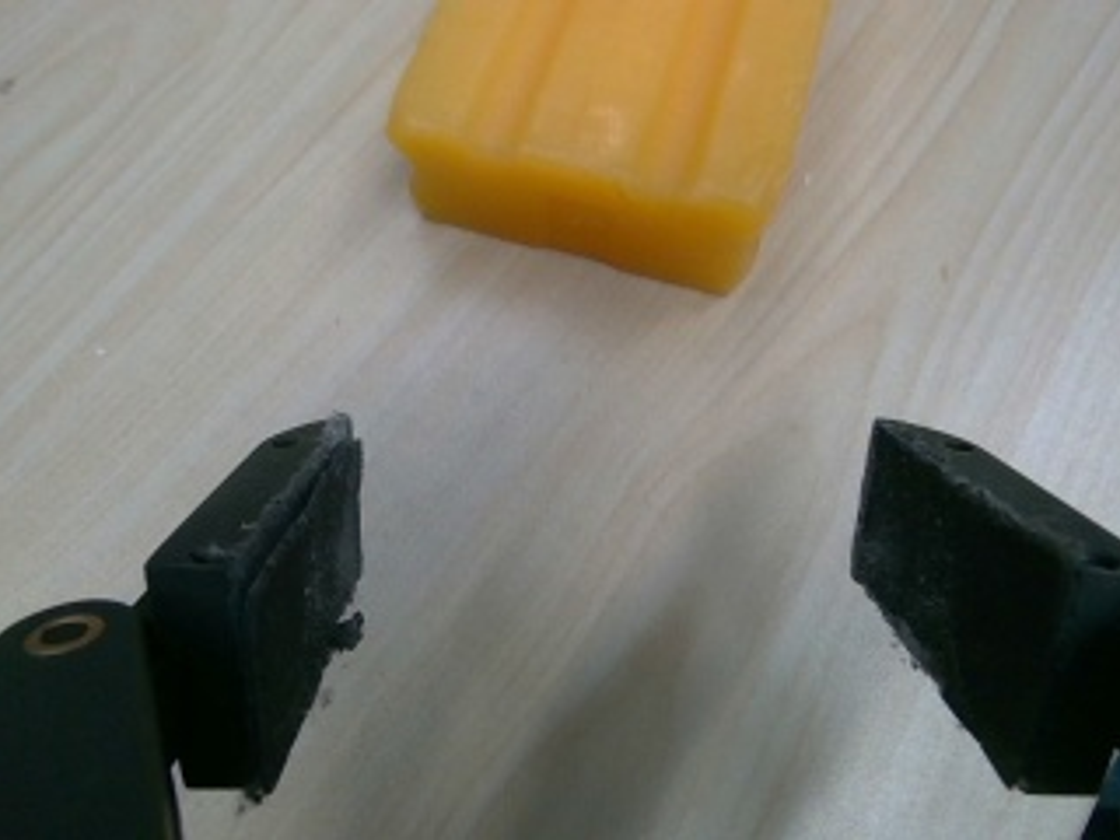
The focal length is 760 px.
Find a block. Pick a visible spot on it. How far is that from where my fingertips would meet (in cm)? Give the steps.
Where the fingertips would meet: at (607, 470), depth ≈ 11.4 cm
Block: at (607, 120), depth ≈ 13.3 cm
Forward = object depth - fingertip depth = 13.3 - 11.4 = 1.9 cm
Right of the fingertips ≈ 0.2 cm
Down from the fingertips ≈ -6.0 cm
Straight-line distance = sqrt(forward^2 + right^2 + down^2) = sqrt(1.9^2 + 0.2^2 + (-6.0)^2) = 6.3 cm
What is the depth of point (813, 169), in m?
0.163
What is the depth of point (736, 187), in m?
0.127
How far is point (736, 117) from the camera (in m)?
0.132
